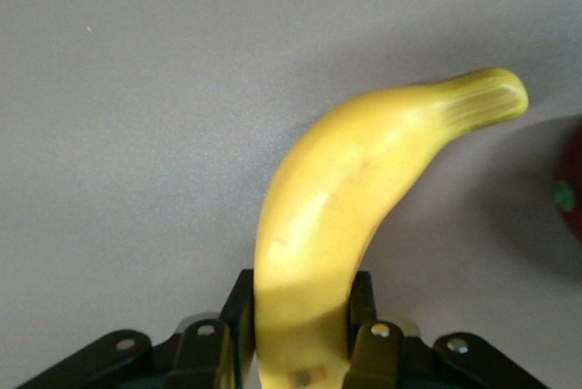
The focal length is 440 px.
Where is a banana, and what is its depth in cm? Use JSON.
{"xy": [346, 172], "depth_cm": 13.5}
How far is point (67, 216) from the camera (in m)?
0.20
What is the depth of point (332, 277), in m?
0.14
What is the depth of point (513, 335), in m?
0.17
